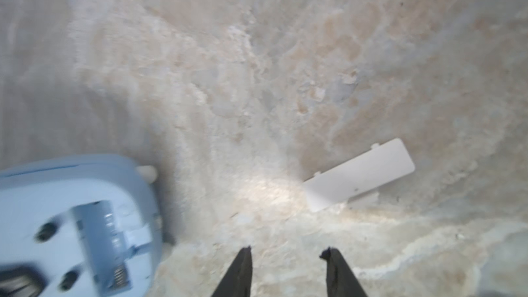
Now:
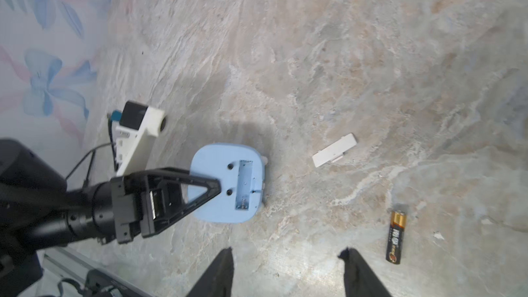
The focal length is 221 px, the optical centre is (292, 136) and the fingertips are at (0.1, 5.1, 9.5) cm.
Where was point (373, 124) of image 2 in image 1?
[460, 116]
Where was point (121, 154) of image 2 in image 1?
out of view
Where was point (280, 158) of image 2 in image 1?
[230, 180]
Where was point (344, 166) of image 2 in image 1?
[377, 209]
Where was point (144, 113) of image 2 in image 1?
out of view
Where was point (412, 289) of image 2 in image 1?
out of view
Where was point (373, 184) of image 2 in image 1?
[442, 251]
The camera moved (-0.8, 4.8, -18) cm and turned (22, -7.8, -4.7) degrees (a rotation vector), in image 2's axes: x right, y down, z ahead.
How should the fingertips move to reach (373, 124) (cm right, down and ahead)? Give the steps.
Match in image 1: (460, 116)
Lens distortion: small
Corrected for the turn = (460, 116) rotated by (-22, 7.8, 4.7) degrees = (523, 224)
Disparity in x = 523 − 373 = 150 px
Pixels from centre = 523 − 292 = 231 px
Depth = (focal length × move right − pixels from centre × move ahead) ÷ disparity = (221 × (-0.8) − 231 × (-18)) ÷ 150 = (-176.8 − (-4158)) ÷ 150 = 3981.2 ÷ 150 = 26.5 cm
Right of the camera = (x − centre x) × depth ÷ focal length = (373 − 292) × 26.5 ÷ 221 = 9.7 cm
Down from the camera = (y − centre y) × depth ÷ focal length = (124 − 136) × 26.5 ÷ 221 = -1.4 cm
From the fingertips = (right, down, depth) − fingertips = (9.7, -1.4, 26.5) − (0.1, 5.1, 9.5) = (9.6, -6.5, 17.0) cm
Between the fingers? no
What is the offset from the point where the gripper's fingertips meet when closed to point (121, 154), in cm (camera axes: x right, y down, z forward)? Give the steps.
Match in image 1: out of view, so can't triangulate
Depth ≈ 26.3 cm
Right of the camera ≈ -20.4 cm
Down from the camera ≈ 2.0 cm
From the fingertips = (right, down, depth) − fingertips = (-20.4, 2.0, 26.3) − (0.1, 5.1, 9.5) = (-20.5, -3.1, 16.8) cm
Between the fingers? no
